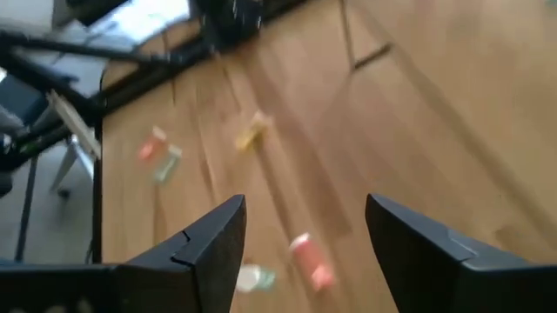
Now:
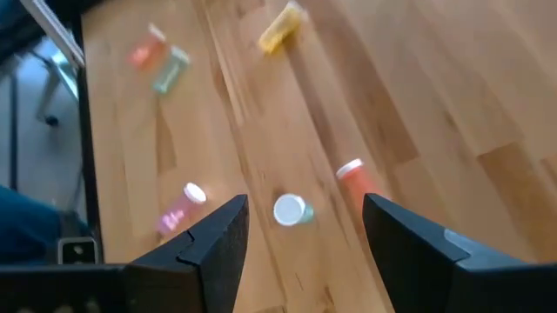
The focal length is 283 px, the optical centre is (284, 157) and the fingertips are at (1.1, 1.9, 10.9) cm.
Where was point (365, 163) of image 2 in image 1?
[312, 236]
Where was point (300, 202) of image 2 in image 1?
[261, 271]
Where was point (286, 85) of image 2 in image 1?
[254, 175]
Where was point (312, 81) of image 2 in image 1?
[274, 171]
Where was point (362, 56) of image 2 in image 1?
[311, 152]
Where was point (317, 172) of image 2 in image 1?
[276, 245]
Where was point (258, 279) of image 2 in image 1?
out of view
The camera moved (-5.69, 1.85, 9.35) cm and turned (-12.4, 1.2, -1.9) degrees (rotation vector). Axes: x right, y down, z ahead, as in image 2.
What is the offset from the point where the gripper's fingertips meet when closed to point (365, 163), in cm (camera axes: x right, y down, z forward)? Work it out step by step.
Match in image 1: (312, 236)
Lens distortion: small
Without the rotation = (312, 236) rotated by (12.4, -1.2, 1.9) degrees = (304, 173)
Shift in x = 304 − 365 = -61 px
Pixels from centre = 304 − 284 = 20 px
Depth = (focal length × move right − pixels from centre × move ahead) / shift = (283 × (-5.69) − 20 × 9.35) / (-61) = (-1610.27 − 187) / (-61) = -1797.27 / (-61) = 29.5 cm
Right of the camera = (x − centre x) × depth / focal length = (365 − 284) × 29.5 / 283 = 8.4 cm
Down from the camera = (y − centre y) × depth / focal length = (163 − 157) × 29.5 / 283 = 0.6 cm
Offset = (right, down, depth) − fingertips = (8.4, 0.6, 29.5) − (1.1, 1.9, 10.9) = (7.3, -1.3, 18.6) cm
Between the fingers? no
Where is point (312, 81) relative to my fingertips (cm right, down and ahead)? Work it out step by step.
Match in image 1: (274, 171)
Lens distortion: small
Without the rotation = (274, 171) rotated by (12.4, -1.2, 1.9) degrees = (268, 109)
Shift in x = 268 − 312 = -44 px
Pixels from centre = 268 − 284 = -16 px
Depth = (focal length × move right − pixels from centre × move ahead) / shift = (283 × (-5.69) − (-16) × 9.35) / (-44) = (-1610.27 − (-149.6)) / (-44) = -1460.67 / (-44) = 33.2 cm
Right of the camera = (x − centre x) × depth / focal length = (312 − 284) × 33.2 / 283 = 3.3 cm
Down from the camera = (y − centre y) × depth / focal length = (81 − 157) × 33.2 / 283 = -8.9 cm
Offset = (right, down, depth) − fingertips = (3.3, -8.9, 33.2) − (1.1, 1.9, 10.9) = (2.2, -10.8, 22.3) cm
Between the fingers? no
